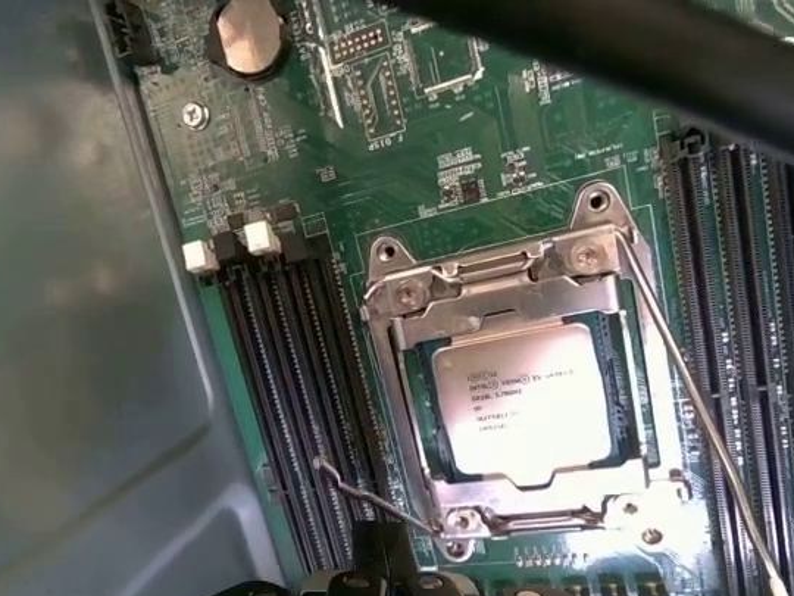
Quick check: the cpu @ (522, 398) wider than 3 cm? yep
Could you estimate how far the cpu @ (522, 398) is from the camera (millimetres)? Roughly 157 mm.
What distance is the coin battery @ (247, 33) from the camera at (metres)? Estimated at 0.156 m.
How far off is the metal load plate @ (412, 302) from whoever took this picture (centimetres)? The depth is 16.0 cm.
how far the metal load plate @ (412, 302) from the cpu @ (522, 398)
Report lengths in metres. Looks like 0.040 m.
